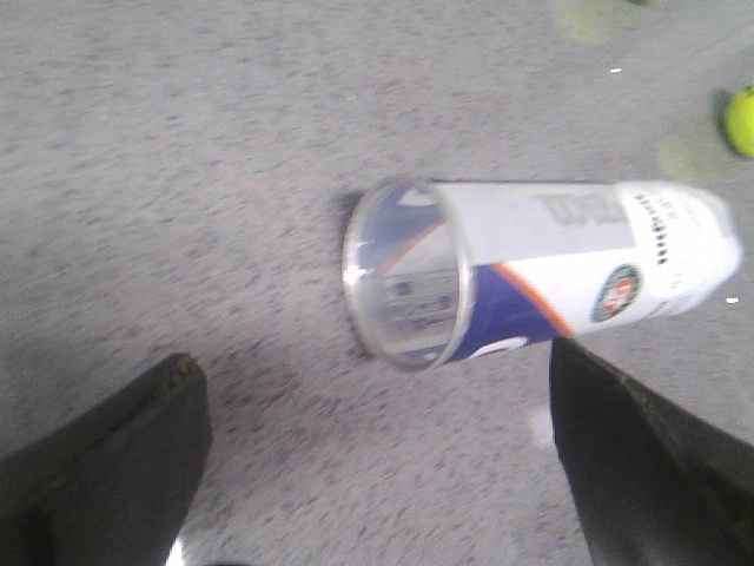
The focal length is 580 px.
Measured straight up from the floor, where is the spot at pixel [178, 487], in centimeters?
Its height is 11.0 centimetres.
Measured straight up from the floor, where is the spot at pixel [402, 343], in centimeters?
It's 2.8 centimetres up.
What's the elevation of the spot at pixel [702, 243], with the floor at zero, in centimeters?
Its height is 7.4 centimetres.
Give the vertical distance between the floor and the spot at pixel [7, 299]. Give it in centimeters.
Its height is 0.0 centimetres.
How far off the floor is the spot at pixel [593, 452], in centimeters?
It's 14.6 centimetres up.
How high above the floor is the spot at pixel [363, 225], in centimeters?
It's 2.2 centimetres up.
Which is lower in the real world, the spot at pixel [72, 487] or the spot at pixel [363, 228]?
The spot at pixel [363, 228] is lower.
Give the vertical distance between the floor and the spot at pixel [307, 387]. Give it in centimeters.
Its height is 0.0 centimetres.
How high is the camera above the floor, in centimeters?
The camera is at 21.6 centimetres.
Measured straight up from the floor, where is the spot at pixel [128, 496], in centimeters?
Its height is 12.4 centimetres.
